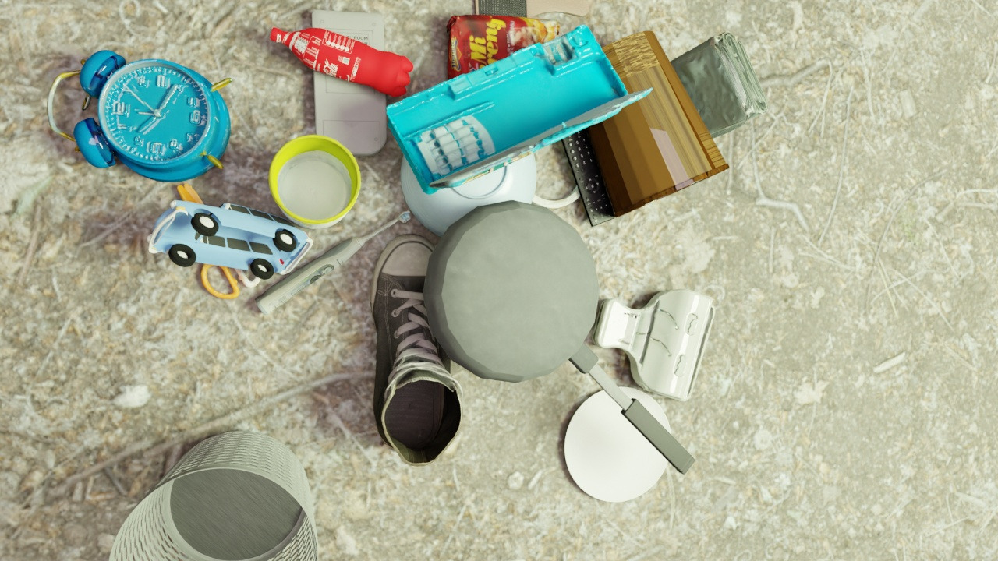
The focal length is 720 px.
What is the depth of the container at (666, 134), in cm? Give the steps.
Endpoints: (608, 44), (674, 192)
Physical size ≈ 17.9 cm
Apparent size = sqrt((674 - 608)^2 + (192 - 44)^2) = 162 px
Distance from the camera = focal length * physical size / apparent size = 720 * 17.9 / 162 = 79.6 cm
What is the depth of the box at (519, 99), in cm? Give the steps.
Endpoints: (401, 153), (610, 62)
Physical size ≈ 21.7 cm
Apparent size = sqrt((610 - 401)^2 + (153 - 62)^2) = 228 px
Distance from the camera = focal length * physical size / apparent size = 720 * 21.7 / 228 = 68.5 cm
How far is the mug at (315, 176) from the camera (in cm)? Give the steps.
Endpoints: (314, 135), (314, 228)
Physical size ≈ 9.3 cm
Apparent size = 228 - 135 = 93 px
Distance from the camera = focal length * physical size / apparent size = 720 * 9.3 / 93 = 72.0 cm
